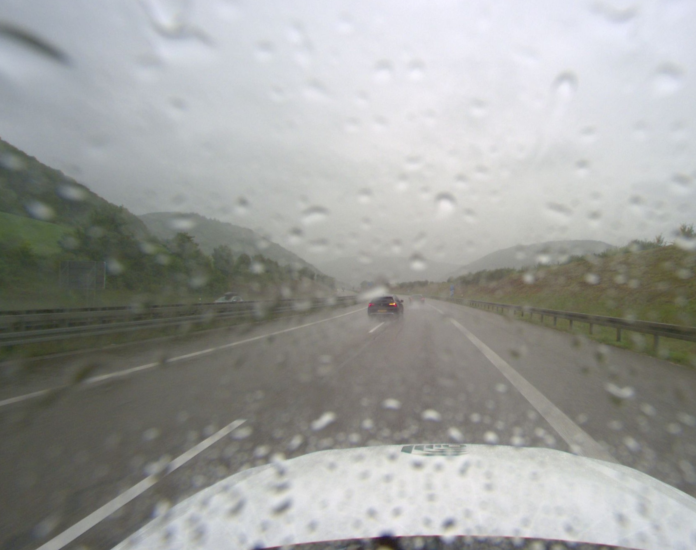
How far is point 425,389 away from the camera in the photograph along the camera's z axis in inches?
240

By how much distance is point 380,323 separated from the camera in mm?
21805

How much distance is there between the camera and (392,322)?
71.2 feet

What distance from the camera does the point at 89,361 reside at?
1377cm

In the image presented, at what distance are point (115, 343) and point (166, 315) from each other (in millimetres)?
3554

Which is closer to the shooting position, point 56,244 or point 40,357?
point 40,357

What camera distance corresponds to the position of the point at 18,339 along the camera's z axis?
11.8 meters

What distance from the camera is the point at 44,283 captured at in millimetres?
44307

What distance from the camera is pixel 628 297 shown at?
17.9 m

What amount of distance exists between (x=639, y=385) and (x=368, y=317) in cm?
1697

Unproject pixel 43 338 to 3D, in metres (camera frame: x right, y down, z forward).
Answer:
(-7.78, 1.69, 12.40)

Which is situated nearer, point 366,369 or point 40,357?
point 366,369

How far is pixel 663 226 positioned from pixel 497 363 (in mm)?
4478

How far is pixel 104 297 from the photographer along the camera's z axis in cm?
4762

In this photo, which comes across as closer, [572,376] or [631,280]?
[572,376]

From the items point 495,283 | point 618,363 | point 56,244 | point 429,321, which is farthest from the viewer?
point 429,321

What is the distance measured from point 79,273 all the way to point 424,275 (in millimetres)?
51071

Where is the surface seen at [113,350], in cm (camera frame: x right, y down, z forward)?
(-714, 242, 1437)

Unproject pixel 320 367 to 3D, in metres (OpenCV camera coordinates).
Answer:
(-0.48, 1.90, 8.46)

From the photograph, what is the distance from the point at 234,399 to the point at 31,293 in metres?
41.6

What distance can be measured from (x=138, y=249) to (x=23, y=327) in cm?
4559

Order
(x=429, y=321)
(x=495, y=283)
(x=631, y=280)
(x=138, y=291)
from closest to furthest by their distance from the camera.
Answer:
(x=631, y=280)
(x=138, y=291)
(x=495, y=283)
(x=429, y=321)

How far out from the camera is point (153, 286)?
56.1m
